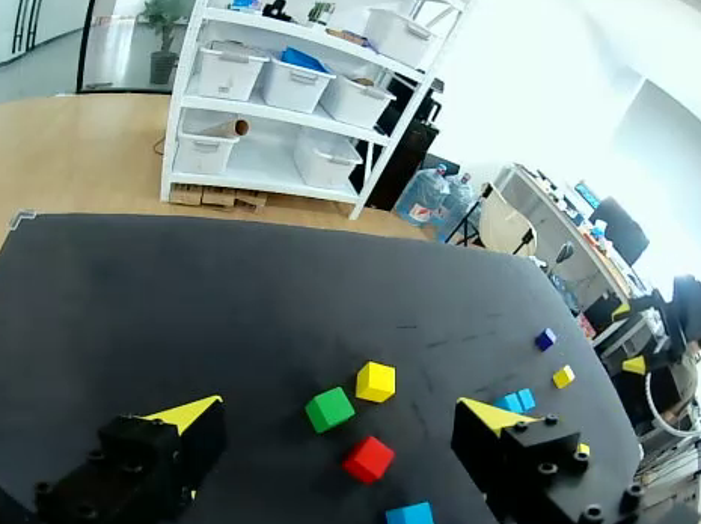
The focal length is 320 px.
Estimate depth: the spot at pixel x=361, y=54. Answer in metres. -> 1.196
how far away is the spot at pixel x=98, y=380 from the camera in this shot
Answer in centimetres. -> 19.7
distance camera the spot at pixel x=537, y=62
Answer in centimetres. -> 212.1
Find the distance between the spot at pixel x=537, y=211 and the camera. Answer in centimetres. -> 296.0
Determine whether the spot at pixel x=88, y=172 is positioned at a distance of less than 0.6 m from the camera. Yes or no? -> no
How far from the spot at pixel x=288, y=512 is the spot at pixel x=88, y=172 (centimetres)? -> 192.3
